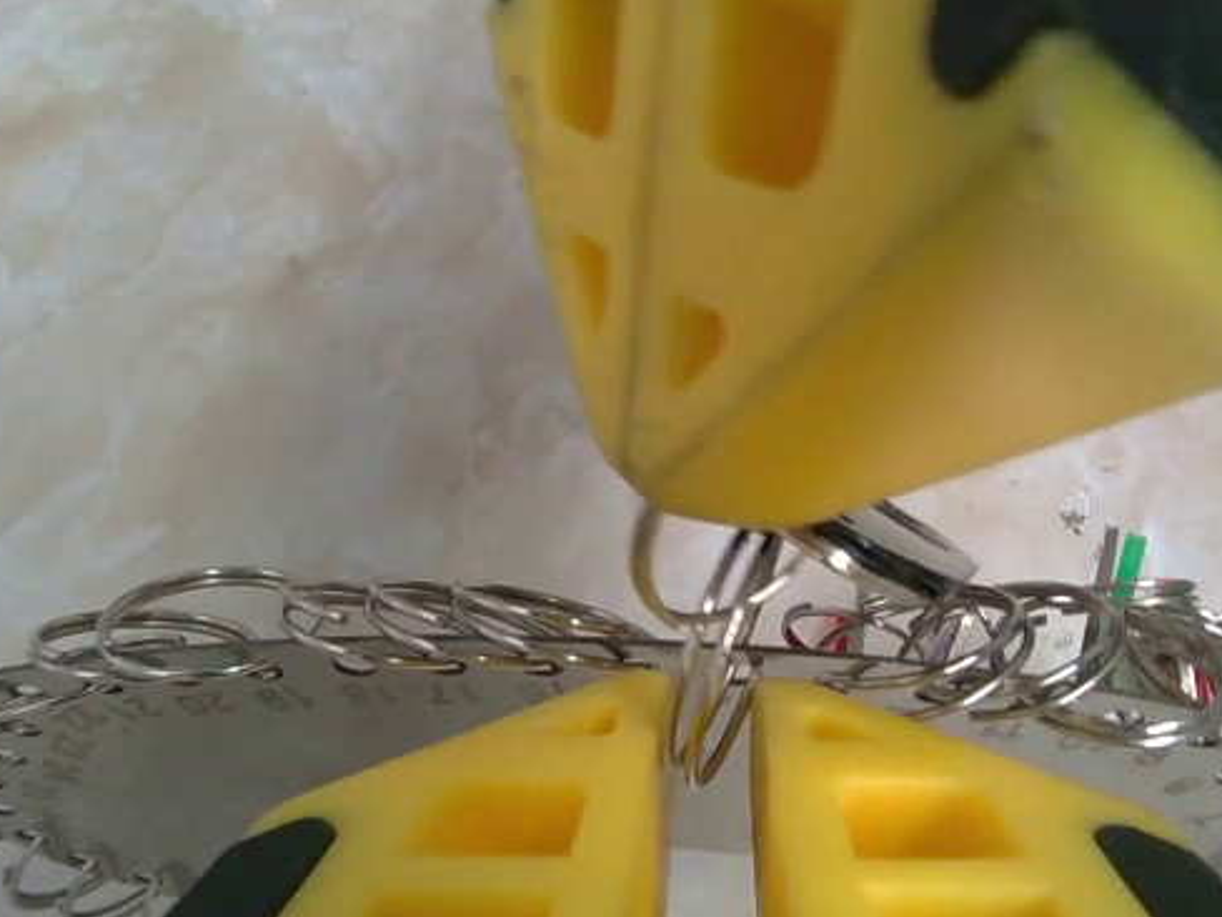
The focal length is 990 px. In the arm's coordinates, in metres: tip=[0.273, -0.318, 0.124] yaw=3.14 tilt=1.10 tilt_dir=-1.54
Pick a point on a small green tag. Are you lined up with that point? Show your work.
Small green tag: pixel (1125, 557)
Spot straight below the gripper: (715, 723)
Offset right in the picture ~ 0.082 m
Offset up in the picture ~ 0.066 m
Picture right, in the arm's axes = (cos(yaw), sin(yaw)) = (cos(3.14), sin(3.14)) = (-1.000, 0.002)
Picture up, in the arm's axes = (-sin(yaw), cos(yaw)) = (-0.002, -1.000)
Move = offset right * picture right + offset up * picture up = 0.082 * (-1.000, 0.002) + 0.066 * (-0.002, -1.000) = (-0.082, -0.066) m
New position = tip + move = (0.273, -0.318) + (-0.082, -0.066) = (0.191, -0.384) m
Distance to move = sqrt((-0.082)**2 + (-0.066)**2) = 0.105 m
Lined up (within 0.02 m)? 0.105 >= 0.02, so no
